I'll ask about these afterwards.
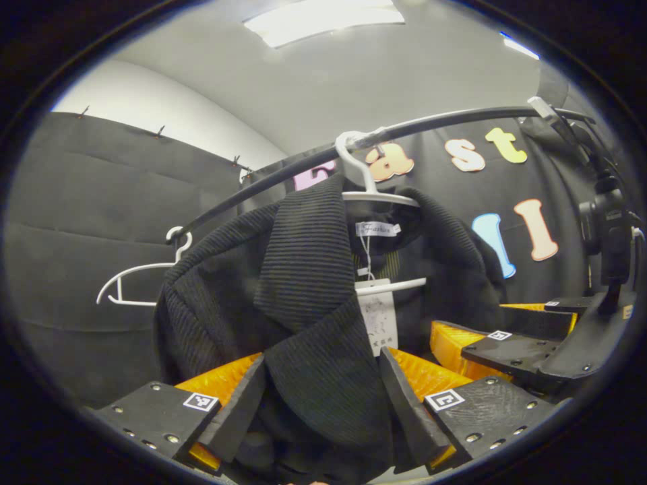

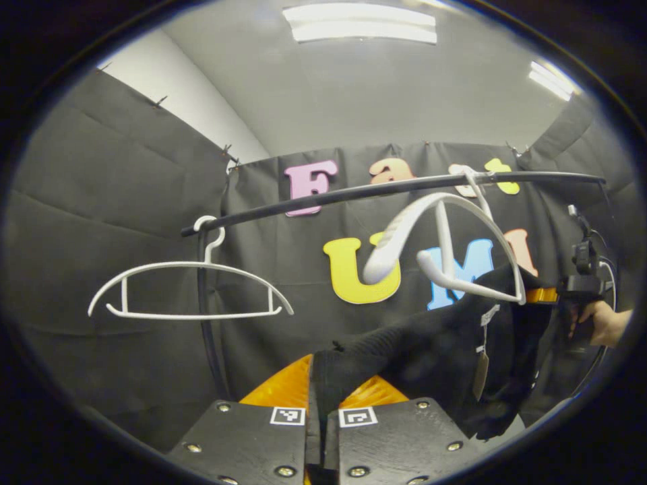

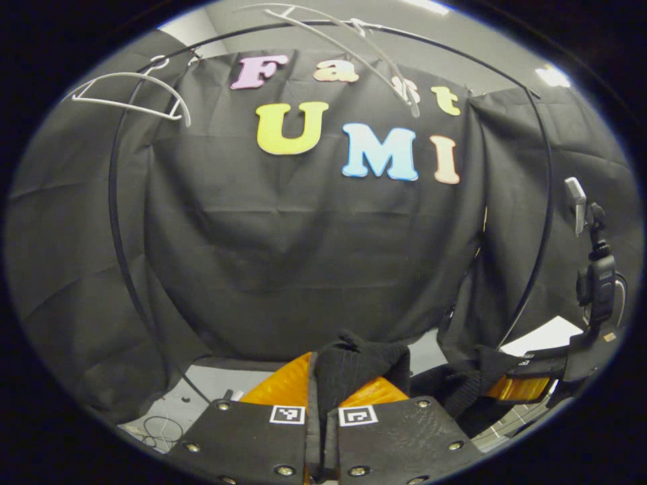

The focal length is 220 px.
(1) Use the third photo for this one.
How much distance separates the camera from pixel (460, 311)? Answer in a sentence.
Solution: I'd estimate 43.3 inches.
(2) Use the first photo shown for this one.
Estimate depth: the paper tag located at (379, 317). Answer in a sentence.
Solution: It's about 8.0 inches away.
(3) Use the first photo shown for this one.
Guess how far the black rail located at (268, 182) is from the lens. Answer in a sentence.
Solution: I'd estimate 11.6 inches.
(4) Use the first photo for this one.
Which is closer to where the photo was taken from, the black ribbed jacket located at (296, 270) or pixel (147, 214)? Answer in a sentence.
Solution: That would be the black ribbed jacket located at (296, 270).
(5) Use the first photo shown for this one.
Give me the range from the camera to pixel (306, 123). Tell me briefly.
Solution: 81.8 inches from the camera.
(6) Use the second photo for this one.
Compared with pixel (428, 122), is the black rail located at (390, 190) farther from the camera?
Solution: No
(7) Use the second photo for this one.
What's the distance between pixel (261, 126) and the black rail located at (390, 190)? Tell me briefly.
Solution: Just about 94.1 inches.
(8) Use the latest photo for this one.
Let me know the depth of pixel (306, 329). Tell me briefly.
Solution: About 39.3 inches.
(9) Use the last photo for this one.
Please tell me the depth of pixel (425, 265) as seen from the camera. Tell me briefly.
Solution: 39.1 inches, roughly.
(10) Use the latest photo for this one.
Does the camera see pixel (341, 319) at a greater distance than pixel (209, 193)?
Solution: Yes
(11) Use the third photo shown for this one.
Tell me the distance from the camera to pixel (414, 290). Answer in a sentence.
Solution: I'd say 40.3 inches.
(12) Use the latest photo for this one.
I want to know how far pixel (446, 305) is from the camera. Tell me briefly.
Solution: Roughly 42.8 inches.
